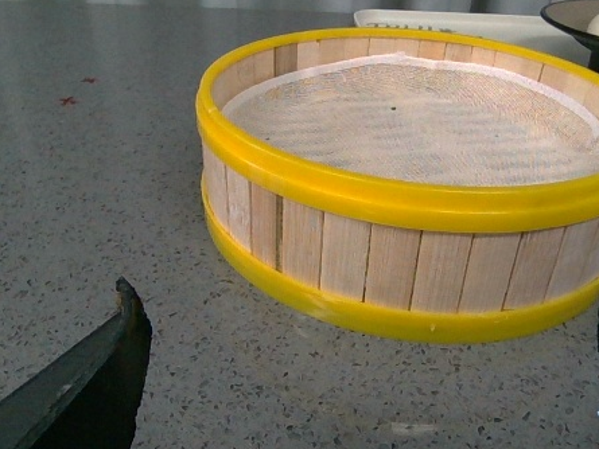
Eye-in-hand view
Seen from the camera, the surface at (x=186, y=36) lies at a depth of 58.7 cm.
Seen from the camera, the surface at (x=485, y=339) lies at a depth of 20.4 cm.
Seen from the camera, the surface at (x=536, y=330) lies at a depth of 20.9 cm.
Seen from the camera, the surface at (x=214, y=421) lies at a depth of 17.5 cm.
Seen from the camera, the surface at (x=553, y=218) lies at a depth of 18.0 cm.
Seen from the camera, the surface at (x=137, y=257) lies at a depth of 24.9 cm.
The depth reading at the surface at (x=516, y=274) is 19.2 cm.
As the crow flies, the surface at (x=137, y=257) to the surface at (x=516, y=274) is 16.2 cm.
